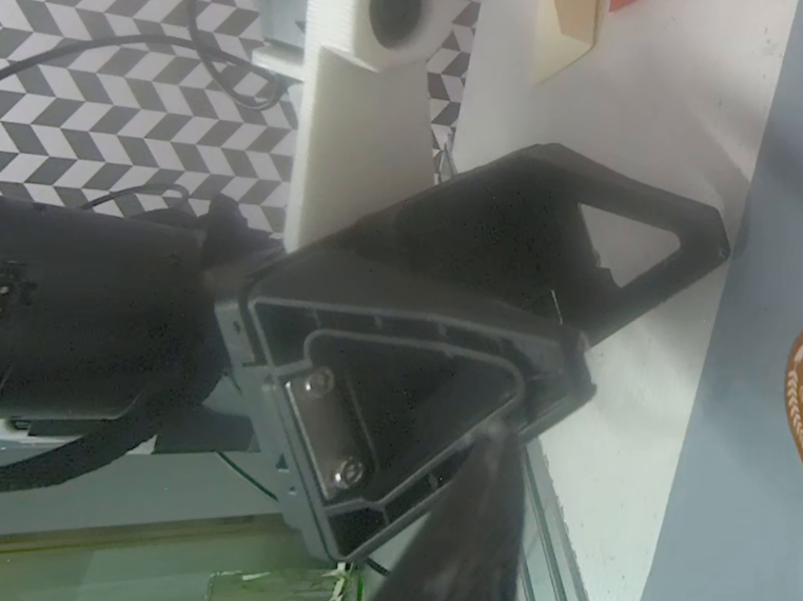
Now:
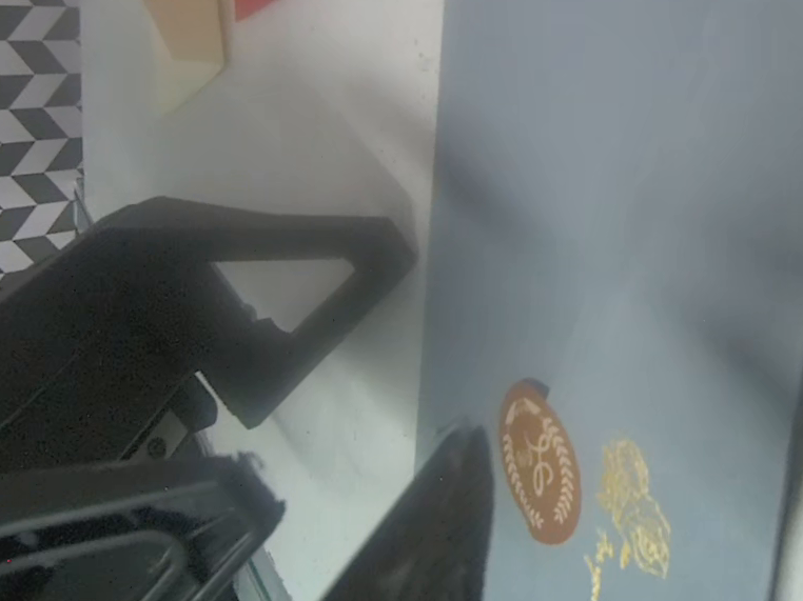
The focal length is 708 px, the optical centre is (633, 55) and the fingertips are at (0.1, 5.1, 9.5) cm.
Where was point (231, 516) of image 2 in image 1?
[559, 377]
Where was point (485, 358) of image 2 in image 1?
[780, 313]
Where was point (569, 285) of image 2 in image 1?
out of view
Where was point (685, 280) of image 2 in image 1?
out of view
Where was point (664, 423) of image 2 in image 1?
out of view
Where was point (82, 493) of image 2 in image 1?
[478, 313]
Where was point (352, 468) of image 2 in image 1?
[637, 407]
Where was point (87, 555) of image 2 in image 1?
[470, 360]
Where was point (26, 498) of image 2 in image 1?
[448, 302]
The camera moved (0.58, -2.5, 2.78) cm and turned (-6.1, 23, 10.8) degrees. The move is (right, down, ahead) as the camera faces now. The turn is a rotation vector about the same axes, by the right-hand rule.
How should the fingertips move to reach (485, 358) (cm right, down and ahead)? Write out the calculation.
In image 1: (780, 313)
Lens distortion: small
Without the rotation = (780, 313) rotated by (6.1, -23, -10.8) degrees = (530, 223)
Shift in y = 223 - 358 = -135 px
Pixels from centre = 223 - 55 = 168 px
Depth = (focal length · move down - pixels from centre · move ahead) / shift = (708 · (-2.5) - 168 · 2.78) / (-135) = (-1770 - 467.04) / (-135) = -2237.04 / (-135) = 16.6 cm
Right of the camera ≈ -3.5 cm
Down from the camera ≈ 6.7 cm
From the fingertips = (right, down, depth) - fingertips = (-3.5, 6.7, 16.6) - (0.1, 5.1, 9.5) = (-3.6, 1.6, 7.1) cm
Between the fingers? no
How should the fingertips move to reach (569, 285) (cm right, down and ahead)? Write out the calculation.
In image 1: out of view, so can't triangulate
Depth by eye ≈ 13.9 cm
Right of the camera ≈ -1.3 cm
Down from the camera ≈ 4.2 cm
From the fingertips = (right, down, depth) - fingertips = (-1.3, 4.2, 13.9) - (0.1, 5.1, 9.5) = (-1.4, -0.9, 4.4) cm
Between the fingers? no
